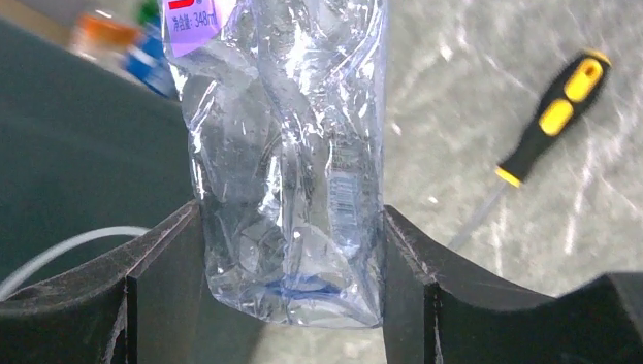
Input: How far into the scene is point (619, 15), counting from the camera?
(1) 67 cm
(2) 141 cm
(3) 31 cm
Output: 3
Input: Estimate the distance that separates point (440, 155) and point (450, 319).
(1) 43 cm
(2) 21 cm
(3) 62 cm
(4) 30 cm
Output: 4
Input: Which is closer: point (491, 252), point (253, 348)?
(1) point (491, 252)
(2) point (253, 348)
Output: 1
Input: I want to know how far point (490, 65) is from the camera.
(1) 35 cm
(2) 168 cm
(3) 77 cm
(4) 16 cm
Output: 1
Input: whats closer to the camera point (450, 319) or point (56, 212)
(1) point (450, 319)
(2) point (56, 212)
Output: 1
